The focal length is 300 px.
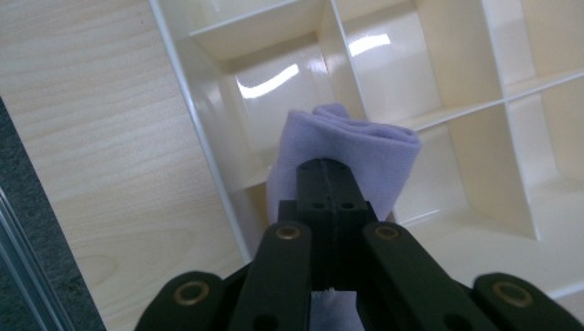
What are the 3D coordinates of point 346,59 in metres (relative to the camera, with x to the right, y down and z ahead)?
(0.023, -0.044, 0.125)

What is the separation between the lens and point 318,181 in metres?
0.090

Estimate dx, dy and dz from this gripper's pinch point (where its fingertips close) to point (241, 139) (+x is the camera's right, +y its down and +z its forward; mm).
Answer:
(-36, -21, 42)

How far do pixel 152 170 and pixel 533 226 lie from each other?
0.190 meters

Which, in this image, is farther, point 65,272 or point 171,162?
point 65,272

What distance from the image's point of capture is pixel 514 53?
16.8 cm

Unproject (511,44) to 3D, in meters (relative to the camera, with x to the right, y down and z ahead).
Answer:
(0.124, -0.068, 0.167)

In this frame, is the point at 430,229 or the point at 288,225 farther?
the point at 430,229

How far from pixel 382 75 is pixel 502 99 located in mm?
62

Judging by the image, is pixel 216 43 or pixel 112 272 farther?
pixel 112 272

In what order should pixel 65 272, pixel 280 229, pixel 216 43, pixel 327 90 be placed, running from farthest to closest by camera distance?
pixel 65 272
pixel 327 90
pixel 216 43
pixel 280 229

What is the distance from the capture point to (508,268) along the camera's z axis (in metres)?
0.121

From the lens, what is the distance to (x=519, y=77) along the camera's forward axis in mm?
170

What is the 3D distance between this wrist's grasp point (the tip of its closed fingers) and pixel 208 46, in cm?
7.7

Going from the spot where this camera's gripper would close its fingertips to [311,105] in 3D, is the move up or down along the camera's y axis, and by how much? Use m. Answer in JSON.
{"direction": "up", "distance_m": 0.041}

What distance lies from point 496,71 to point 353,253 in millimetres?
101

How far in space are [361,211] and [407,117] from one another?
0.365ft

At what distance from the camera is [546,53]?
160 millimetres

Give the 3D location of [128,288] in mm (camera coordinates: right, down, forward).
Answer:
(-97, 73, 176)

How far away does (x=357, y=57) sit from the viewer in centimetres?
16.4

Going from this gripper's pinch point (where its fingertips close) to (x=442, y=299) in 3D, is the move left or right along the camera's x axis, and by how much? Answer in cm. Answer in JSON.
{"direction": "right", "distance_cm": 1.7}

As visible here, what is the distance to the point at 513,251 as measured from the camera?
0.129m

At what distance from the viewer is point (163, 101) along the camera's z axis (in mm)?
164

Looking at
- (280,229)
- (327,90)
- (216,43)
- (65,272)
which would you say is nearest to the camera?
(280,229)

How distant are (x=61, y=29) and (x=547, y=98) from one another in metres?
0.270

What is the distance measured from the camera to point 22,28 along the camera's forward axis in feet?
0.514
